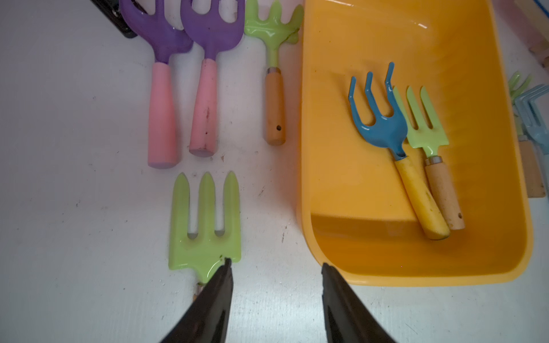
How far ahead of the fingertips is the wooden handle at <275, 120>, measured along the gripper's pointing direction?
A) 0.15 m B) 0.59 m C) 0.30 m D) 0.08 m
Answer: A) 0.15 m
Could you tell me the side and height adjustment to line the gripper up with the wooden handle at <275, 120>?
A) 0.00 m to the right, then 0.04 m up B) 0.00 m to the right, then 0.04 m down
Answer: A) 0.00 m to the right, then 0.04 m up
